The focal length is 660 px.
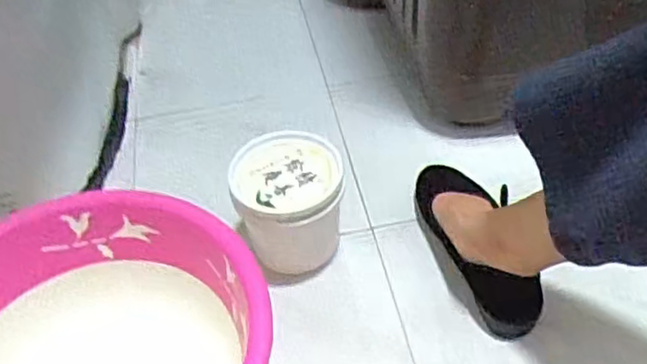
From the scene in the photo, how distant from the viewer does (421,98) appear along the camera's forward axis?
96.7 cm

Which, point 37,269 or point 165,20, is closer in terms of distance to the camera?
point 37,269

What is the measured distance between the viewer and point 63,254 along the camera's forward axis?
714 millimetres

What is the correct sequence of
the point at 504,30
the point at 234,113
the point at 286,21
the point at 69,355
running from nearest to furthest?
the point at 69,355, the point at 504,30, the point at 234,113, the point at 286,21

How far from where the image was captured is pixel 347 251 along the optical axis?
80.6 centimetres

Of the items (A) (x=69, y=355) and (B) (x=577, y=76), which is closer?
(B) (x=577, y=76)

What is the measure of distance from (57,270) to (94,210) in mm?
78

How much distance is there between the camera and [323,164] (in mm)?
741

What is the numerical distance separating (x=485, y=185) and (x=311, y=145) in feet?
0.851

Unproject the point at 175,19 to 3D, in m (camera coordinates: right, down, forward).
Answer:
(-0.274, -0.303, 1.229)

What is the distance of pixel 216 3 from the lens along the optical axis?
4.108 feet

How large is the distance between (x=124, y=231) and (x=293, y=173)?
193 mm

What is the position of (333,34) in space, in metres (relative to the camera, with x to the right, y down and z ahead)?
(0.017, -0.257, 1.149)

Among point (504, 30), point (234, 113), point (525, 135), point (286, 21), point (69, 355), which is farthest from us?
point (286, 21)

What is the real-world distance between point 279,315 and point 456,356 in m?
0.199

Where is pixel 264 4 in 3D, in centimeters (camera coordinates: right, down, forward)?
(-10.9, -33.1, 123.1)

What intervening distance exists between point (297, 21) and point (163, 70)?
271mm

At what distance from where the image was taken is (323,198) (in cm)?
70.5

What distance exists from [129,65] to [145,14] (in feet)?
0.597

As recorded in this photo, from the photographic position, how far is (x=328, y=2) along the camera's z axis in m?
1.209

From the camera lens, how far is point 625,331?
70.8 cm

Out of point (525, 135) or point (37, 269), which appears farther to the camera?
point (37, 269)

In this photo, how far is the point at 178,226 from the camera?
70.5cm
